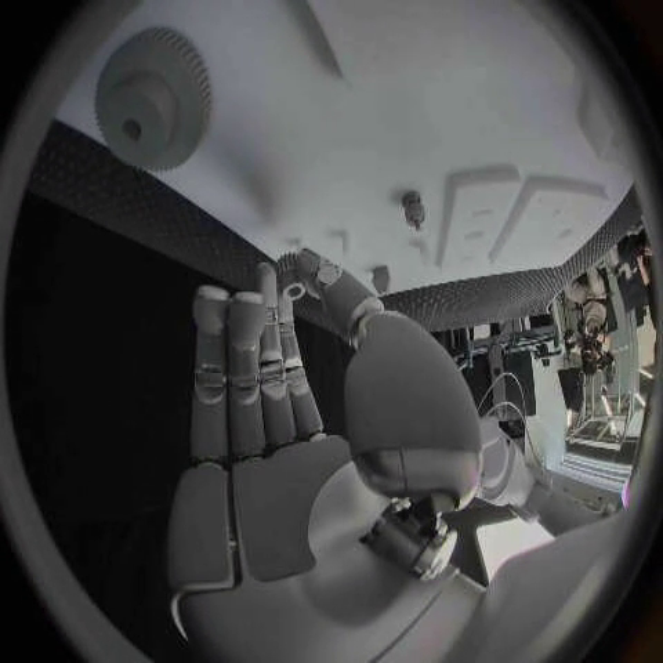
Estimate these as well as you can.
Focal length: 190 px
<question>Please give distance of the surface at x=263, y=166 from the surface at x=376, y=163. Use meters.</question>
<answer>0.066 meters</answer>
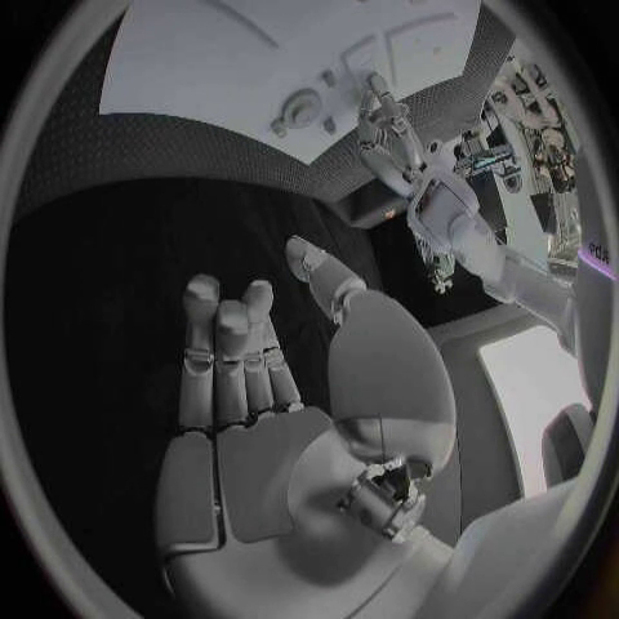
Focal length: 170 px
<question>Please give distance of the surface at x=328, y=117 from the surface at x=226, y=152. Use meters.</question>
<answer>0.181 meters</answer>
